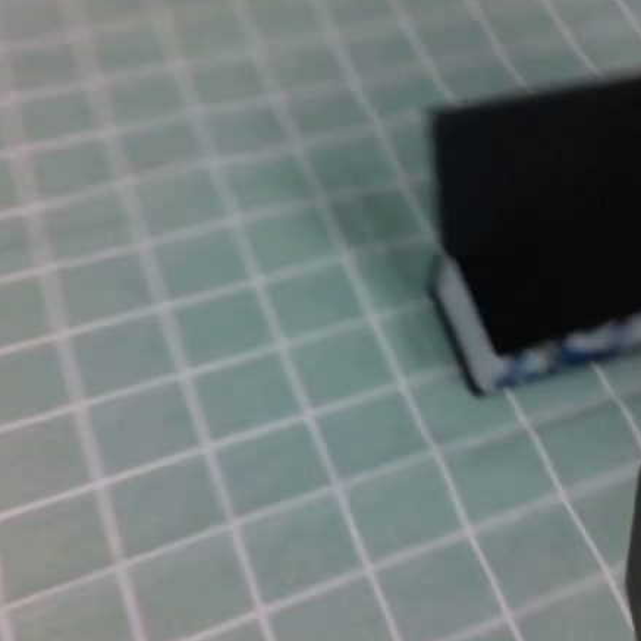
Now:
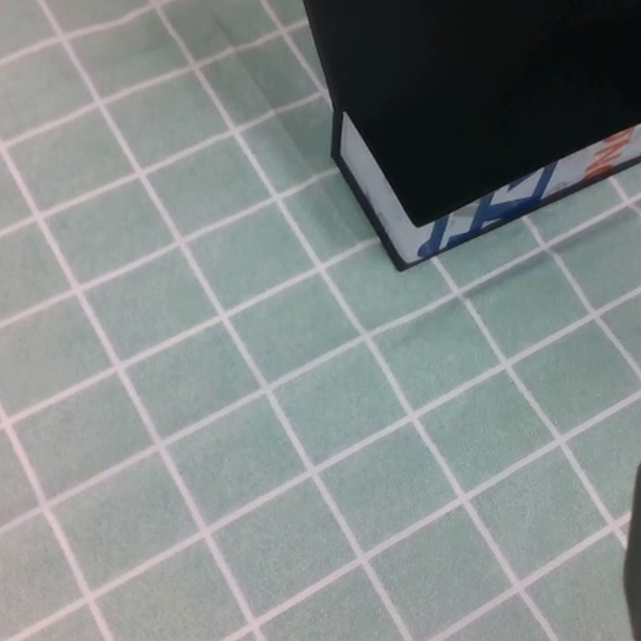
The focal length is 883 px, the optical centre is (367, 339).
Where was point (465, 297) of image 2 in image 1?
[533, 429]
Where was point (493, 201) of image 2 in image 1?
[570, 347]
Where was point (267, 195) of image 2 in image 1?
[365, 316]
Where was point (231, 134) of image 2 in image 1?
[342, 260]
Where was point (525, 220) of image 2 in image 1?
[597, 371]
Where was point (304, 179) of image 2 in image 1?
[400, 306]
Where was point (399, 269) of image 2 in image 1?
[474, 394]
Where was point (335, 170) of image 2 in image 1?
[429, 302]
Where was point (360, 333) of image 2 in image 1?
[430, 447]
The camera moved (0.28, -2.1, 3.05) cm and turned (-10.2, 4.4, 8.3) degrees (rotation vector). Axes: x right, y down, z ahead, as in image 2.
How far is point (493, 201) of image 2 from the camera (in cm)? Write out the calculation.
Match in image 1: (570, 347)
Lens distortion: small
Without the rotation = (570, 347) rotated by (10.2, -4.4, -8.3) degrees = (490, 165)
Parallax in y = 165 - 201 = -36 px
Pixels from centre = 165 - 339 = -174 px
Depth = (focal length · move down - pixels from centre · move ahead) / parallax = (883 · (-2.1) - (-174) · 3.05) / (-36) = (-1854.3 - (-530.7)) / (-36) = -1323.6 / (-36) = 36.8 cm
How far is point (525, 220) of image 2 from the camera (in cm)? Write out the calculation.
Match in image 1: (597, 371)
Lens distortion: small
Without the rotation = (597, 371) rotated by (10.2, -4.4, -8.3) degrees = (519, 185)
Parallax in y = 185 - 220 = -35 px
Pixels from centre = 185 - 339 = -154 px
Depth = (focal length · move down - pixels from centre · move ahead) / parallax = (883 · (-2.1) - (-154) · 3.05) / (-35) = (-1854.3 - (-469.7)) / (-35) = -1384.6 / (-35) = 39.6 cm
